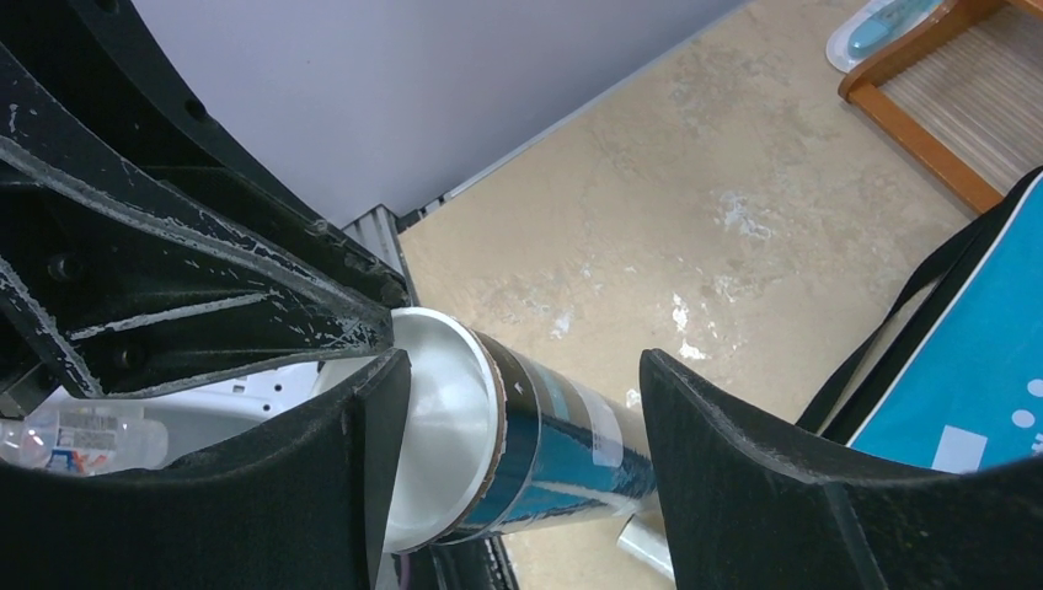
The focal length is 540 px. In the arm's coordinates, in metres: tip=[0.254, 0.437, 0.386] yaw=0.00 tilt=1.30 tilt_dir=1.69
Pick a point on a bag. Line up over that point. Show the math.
Bag: pixel (940, 412)
Spot straight below the gripper: (699, 463)
Error right in the image ≈ 0.183 m
Error up in the image ≈ 0.028 m
Image right, in the arm's axes = (cos(yaw), sin(yaw)) = (cos(0.00), sin(0.00)) = (1.000, 0.000)
Image up, in the arm's axes = (-sin(yaw), cos(yaw)) = (0.000, 1.000)
Move = error right · image right + error up · image up = 0.183 · (1.000, 0.000) + 0.028 · (0.000, 1.000) = (0.183, 0.028) m
Target = tip + move = (0.254, 0.437) + (0.183, 0.028) = (0.437, 0.465) m
Length of the move = √(0.183² + 0.028²) = 0.185 m
Lined up before the move (within 0.02 m)? 0.185 ≥ 0.02, so no
